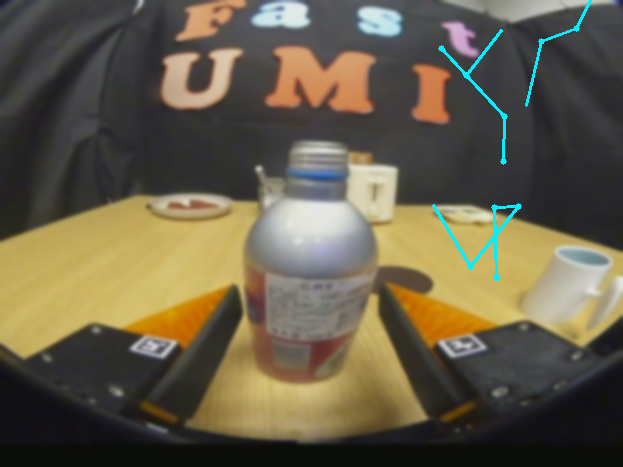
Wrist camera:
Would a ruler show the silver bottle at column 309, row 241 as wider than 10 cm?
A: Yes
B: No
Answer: B
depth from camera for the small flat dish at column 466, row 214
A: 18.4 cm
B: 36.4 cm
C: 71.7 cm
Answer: C
